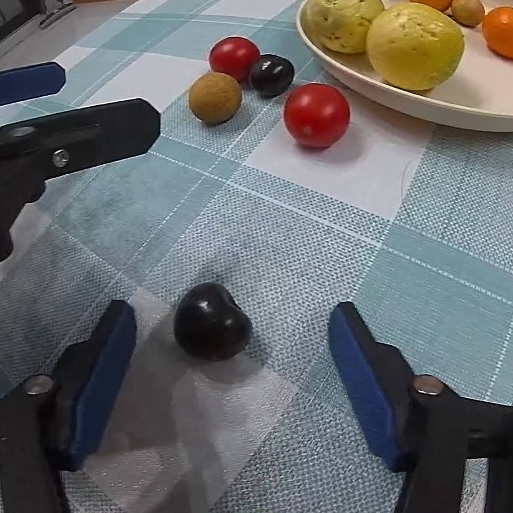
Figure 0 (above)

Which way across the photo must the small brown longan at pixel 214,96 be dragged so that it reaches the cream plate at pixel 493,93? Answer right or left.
right
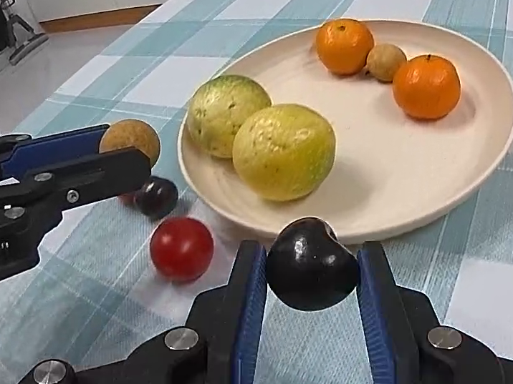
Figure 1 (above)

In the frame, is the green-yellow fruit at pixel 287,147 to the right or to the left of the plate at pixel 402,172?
left
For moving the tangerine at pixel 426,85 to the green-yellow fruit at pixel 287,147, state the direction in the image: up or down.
down
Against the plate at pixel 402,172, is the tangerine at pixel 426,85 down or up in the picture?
up
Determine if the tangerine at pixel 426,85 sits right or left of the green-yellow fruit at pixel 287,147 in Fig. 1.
right
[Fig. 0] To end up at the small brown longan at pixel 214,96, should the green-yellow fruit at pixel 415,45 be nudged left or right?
left
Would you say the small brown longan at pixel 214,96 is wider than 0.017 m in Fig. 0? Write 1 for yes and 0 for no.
1
